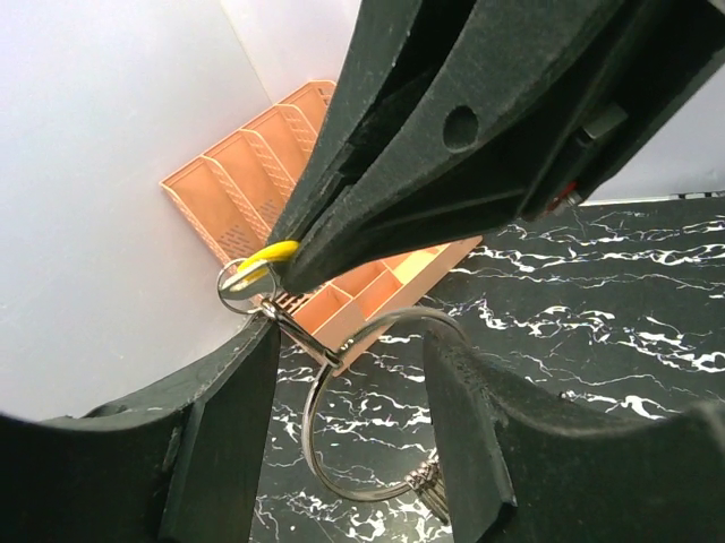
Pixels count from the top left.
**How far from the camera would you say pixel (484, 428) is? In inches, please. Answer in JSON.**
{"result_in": 3.0}

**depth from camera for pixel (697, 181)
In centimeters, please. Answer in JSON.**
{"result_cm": 60.9}

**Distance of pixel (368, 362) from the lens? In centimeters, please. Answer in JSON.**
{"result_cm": 62.3}

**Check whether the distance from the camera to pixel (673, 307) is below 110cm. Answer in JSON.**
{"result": true}

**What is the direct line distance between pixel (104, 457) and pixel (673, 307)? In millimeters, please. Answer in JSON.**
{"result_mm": 594}

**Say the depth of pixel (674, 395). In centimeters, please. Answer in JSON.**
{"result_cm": 42.9}

